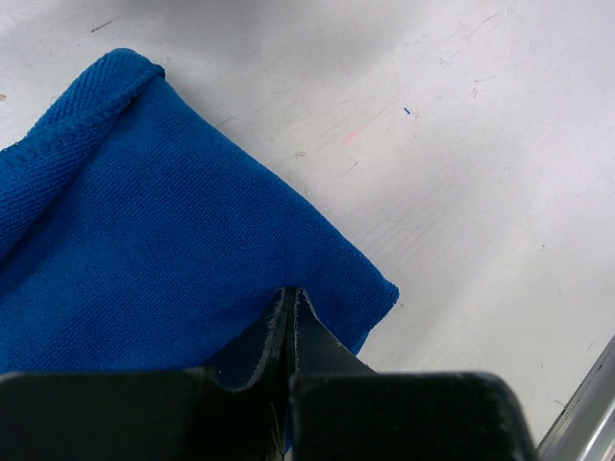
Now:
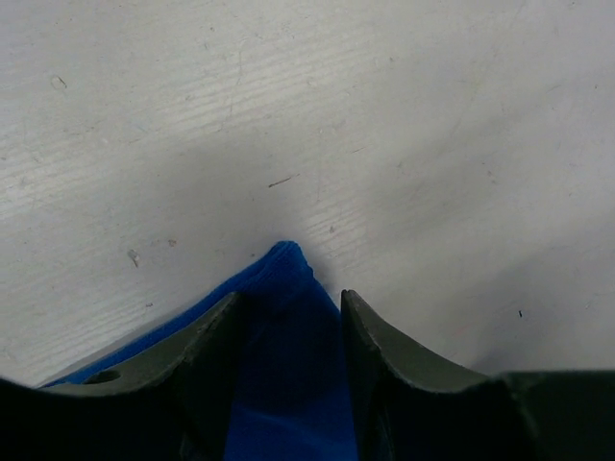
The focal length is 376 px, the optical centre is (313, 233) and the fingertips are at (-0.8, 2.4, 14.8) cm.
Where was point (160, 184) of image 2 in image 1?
out of view
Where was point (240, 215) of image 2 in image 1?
[69, 61]
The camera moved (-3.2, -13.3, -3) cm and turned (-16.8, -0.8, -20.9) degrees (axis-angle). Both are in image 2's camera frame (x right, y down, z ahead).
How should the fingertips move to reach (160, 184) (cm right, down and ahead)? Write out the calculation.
Same point in image 1: out of view, so can't triangulate
Estimated depth ~ 13.9 cm
Right of the camera = (x - centre x) * depth / focal length = (160 - 313) * 13.9 / 376 = -5.7 cm
Down from the camera = (y - centre y) * depth / focal length = (184 - 233) * 13.9 / 376 = -1.8 cm
From the fingertips = (right, down, depth) - fingertips = (-5.7, -1.8, 13.9) - (-0.8, 2.4, 14.8) = (-4.9, -4.2, -0.9) cm
Between the fingers? no
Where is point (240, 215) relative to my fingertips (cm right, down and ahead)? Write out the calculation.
Same point in image 1: (69, 61)
Lens distortion: small
With the camera's turn undone = (69, 61) rotated by (16.8, 0.8, 20.9) degrees = (135, -197)
Parallax in y = -197 - 215 = -412 px
Pixels from centre = -197 - 233 = -430 px
Depth = (focal length * move down - pixels from centre * move ahead) / parallax = (376 * (-13.3) - (-430) * (-3)) / (-412) = (-5000.8 - 1290) / (-412) = -6290.8 / (-412) = 15.3 cm
Right of the camera = (x - centre x) * depth / focal length = (240 - 313) * 15.3 / 376 = -3.0 cm
Down from the camera = (y - centre y) * depth / focal length = (215 - 233) * 15.3 / 376 = -0.7 cm
From the fingertips = (right, down, depth) - fingertips = (-3.0, -0.7, 15.3) - (-0.8, 2.4, 14.8) = (-2.2, -3.1, 0.5) cm
Between the fingers? no
